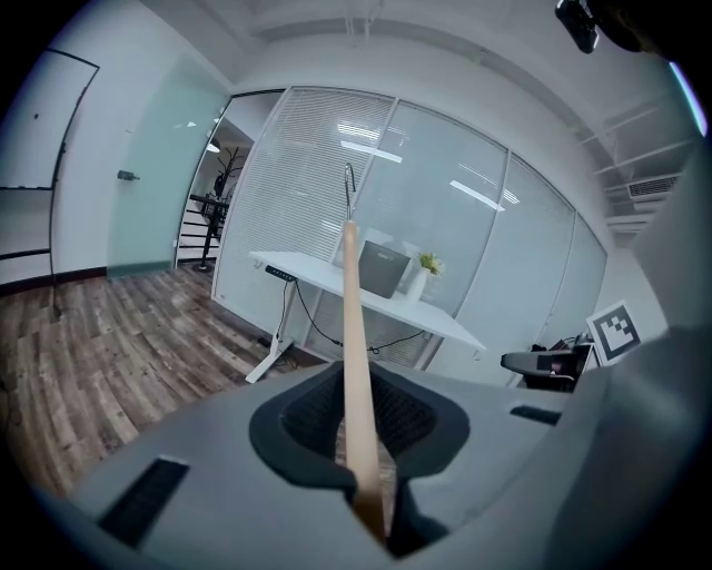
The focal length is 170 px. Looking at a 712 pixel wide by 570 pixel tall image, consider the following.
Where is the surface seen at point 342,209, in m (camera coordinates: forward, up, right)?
(1.219, 0.548, -0.101)

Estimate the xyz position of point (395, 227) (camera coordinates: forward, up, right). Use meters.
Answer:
(1.209, 0.407, 0.299)

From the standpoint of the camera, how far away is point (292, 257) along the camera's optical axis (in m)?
0.95

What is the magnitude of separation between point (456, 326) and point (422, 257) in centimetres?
49.8

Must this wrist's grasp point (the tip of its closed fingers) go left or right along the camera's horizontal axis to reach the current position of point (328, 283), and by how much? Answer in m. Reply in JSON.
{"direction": "left", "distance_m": 0.125}

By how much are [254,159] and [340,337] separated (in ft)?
5.91

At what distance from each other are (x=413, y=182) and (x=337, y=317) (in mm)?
1219

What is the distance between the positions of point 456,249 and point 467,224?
23.0 cm

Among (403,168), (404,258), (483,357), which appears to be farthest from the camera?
(483,357)

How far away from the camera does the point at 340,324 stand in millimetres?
1333

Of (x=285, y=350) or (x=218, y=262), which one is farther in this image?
(x=218, y=262)

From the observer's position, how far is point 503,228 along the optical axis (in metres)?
1.11

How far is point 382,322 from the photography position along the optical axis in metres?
1.30

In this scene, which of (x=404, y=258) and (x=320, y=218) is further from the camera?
(x=320, y=218)

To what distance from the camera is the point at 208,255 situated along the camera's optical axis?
2228 mm

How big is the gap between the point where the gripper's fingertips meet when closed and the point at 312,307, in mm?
1279

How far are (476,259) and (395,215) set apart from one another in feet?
2.46

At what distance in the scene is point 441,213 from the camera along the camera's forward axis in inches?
45.64

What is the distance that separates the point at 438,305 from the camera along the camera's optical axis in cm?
126.3

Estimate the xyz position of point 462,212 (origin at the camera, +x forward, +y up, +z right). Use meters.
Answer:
(1.140, 0.550, 0.838)

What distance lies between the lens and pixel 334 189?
120.4 cm

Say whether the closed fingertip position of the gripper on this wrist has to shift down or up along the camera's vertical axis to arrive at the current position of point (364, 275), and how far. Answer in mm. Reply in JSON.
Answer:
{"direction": "up", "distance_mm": 86}

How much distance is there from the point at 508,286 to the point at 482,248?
1.440 feet

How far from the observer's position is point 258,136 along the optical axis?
1172mm

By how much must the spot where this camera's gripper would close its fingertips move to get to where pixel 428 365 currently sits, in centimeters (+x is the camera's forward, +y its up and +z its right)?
(120.7, -68.0, 63.3)

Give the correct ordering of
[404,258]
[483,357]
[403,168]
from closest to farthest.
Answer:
[404,258] → [403,168] → [483,357]
